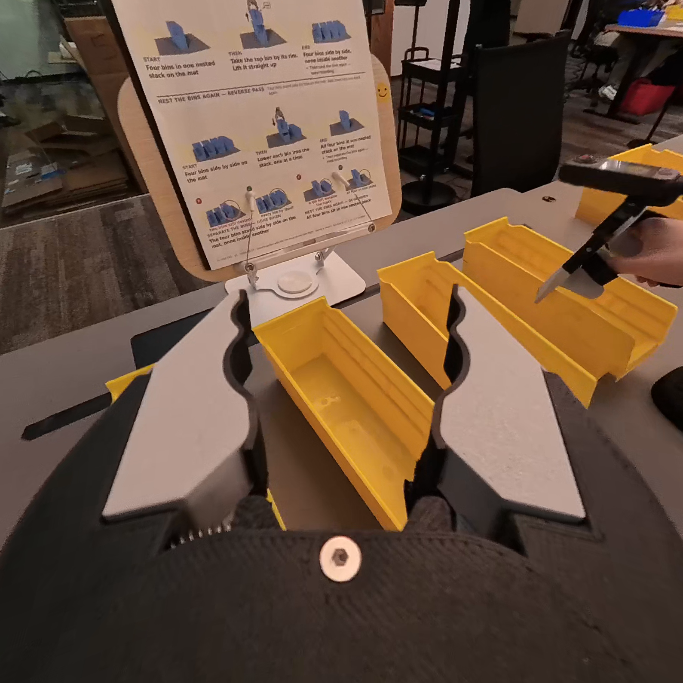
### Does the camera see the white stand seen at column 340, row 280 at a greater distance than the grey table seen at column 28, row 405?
Yes.

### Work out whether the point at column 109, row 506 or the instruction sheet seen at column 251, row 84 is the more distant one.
The instruction sheet seen at column 251, row 84.

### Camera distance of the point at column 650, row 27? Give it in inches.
~112.1 inches.

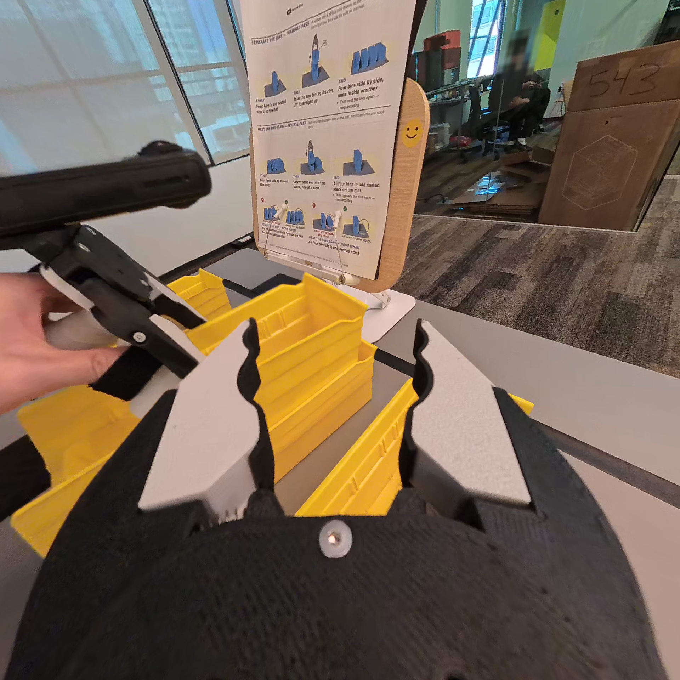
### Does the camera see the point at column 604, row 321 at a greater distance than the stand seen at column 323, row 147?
Yes.

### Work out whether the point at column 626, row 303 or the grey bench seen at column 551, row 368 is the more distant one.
The point at column 626, row 303.

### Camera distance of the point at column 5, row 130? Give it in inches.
~74.4 inches.

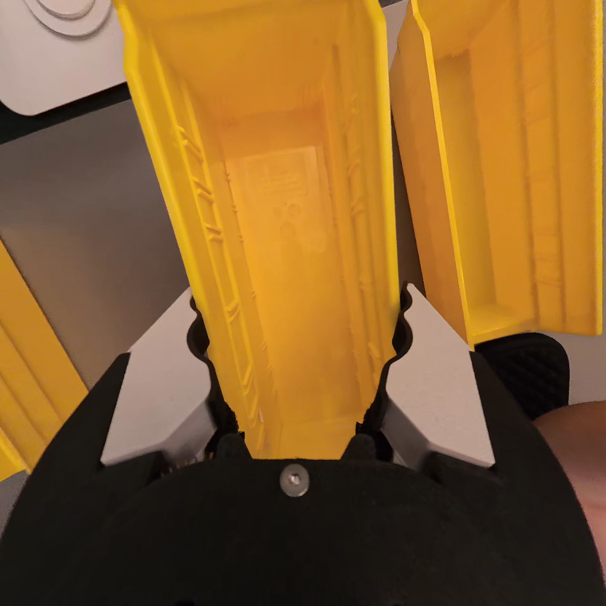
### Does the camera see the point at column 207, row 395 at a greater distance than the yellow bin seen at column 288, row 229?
No.

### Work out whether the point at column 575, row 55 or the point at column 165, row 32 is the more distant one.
The point at column 575, row 55.

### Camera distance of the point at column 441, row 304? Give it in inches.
~10.0 inches.

